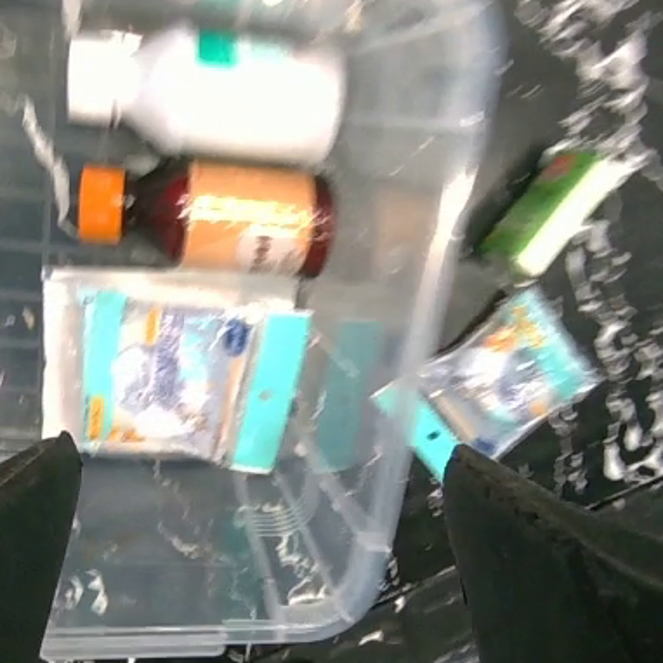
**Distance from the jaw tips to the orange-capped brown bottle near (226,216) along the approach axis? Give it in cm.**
12.9 cm

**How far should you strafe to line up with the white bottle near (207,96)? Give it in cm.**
2.0 cm to the left

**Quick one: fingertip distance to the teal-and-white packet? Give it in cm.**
14.2 cm

